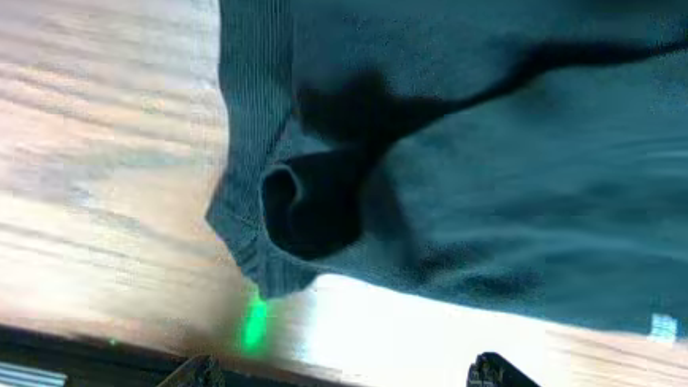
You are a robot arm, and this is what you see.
**I'd like to know the distance between the surface at (530,49) and the surface at (531,306).
[A] 1.9 in
[B] 3.3 in**
[B] 3.3 in

**Which has the larger distance to the camera, the surface at (609,268) or the surface at (500,187)?
[A] the surface at (500,187)
[B] the surface at (609,268)**
[B] the surface at (609,268)

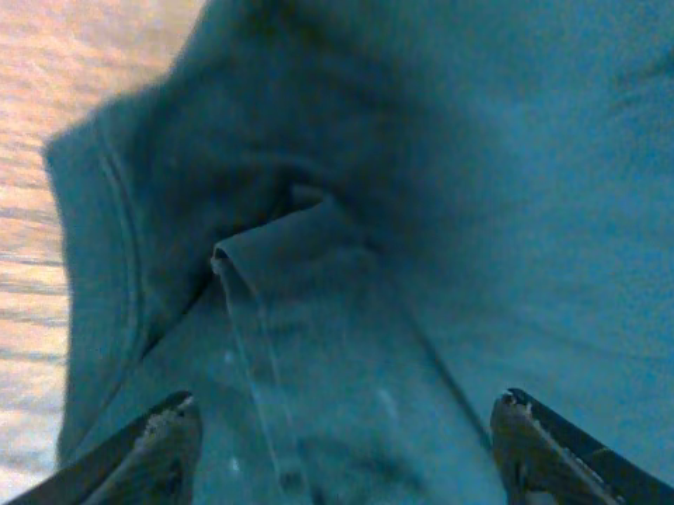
**I'd like to know the distance between the surface at (476,205) and the surface at (565,188).
[A] 2.2 in
[B] 4.5 in
[C] 1.5 in
[D] 3.1 in**
[C] 1.5 in

**Which has the larger distance to the camera, the surface at (565,188) or the surface at (65,337)?
[A] the surface at (65,337)
[B] the surface at (565,188)**
[B] the surface at (565,188)

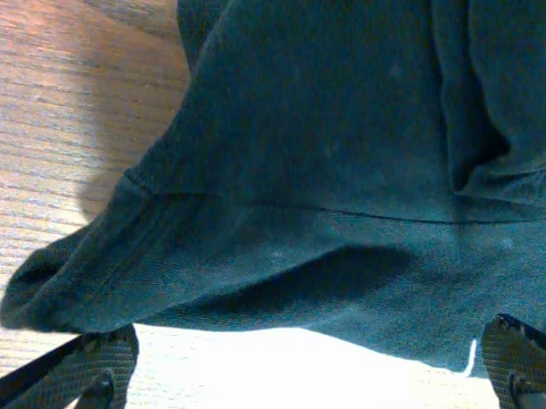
**I'd like to know the distance between the surface at (273,345) and the surface at (406,80).
[A] 3.9 in
[B] 2.6 in
[C] 5.8 in**
[A] 3.9 in

**Which has the larger distance to the camera, the surface at (435,180) or the surface at (273,345)?
[A] the surface at (273,345)
[B] the surface at (435,180)**
[A] the surface at (273,345)

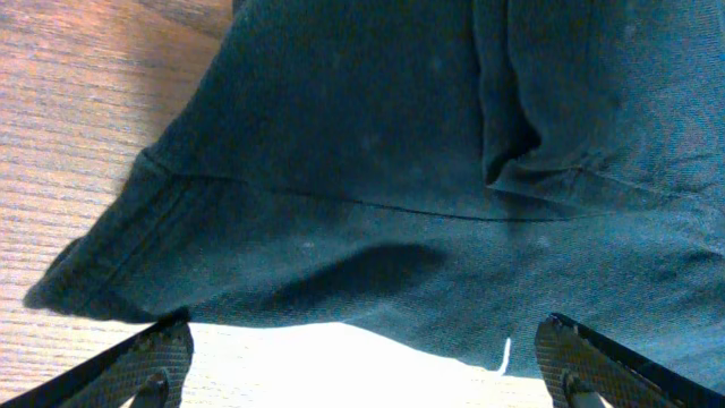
**I'd like to know the distance between the surface at (637,67) and the surface at (170,348).
[A] 5.8 in
[B] 0.9 in
[C] 1.7 in
[D] 3.1 in**
[A] 5.8 in

